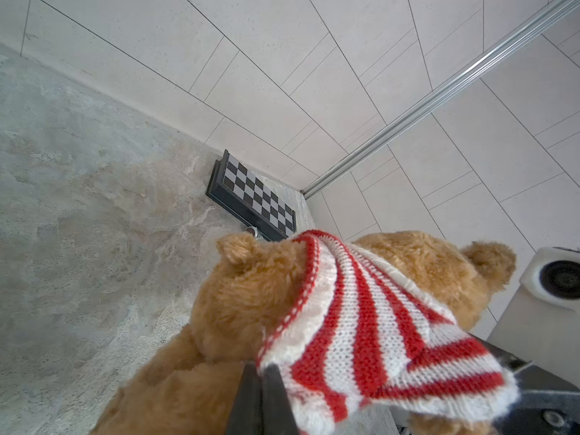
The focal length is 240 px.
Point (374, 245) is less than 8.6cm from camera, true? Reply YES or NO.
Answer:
NO
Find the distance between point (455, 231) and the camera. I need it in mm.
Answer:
Roughly 708mm.
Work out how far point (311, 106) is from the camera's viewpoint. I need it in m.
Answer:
0.645m.
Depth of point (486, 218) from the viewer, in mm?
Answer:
Roughly 678mm.
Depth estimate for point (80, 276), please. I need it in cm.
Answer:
24.6cm from the camera.
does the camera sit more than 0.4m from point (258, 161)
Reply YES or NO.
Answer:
YES
